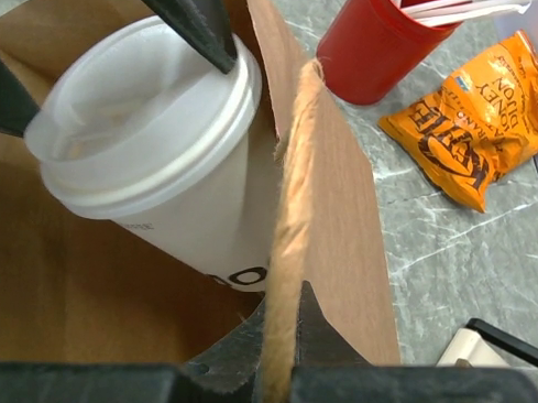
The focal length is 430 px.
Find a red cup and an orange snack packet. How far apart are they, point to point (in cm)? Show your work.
Red cup: at (372, 45), depth ≈ 43.6 cm
Orange snack packet: at (494, 112), depth ≈ 57.1 cm
Gap across the image ≈ 18.4 cm
Depth gap = 57.1 − 43.6 = 13.5 cm
Distance = √(gap across the image² + depth gap²) = √(18.4² + 13.5²) = 22.8 cm
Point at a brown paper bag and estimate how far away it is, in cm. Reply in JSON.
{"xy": [72, 289], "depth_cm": 21.6}
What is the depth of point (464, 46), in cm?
61.4
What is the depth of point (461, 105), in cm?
54.3
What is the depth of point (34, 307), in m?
0.194
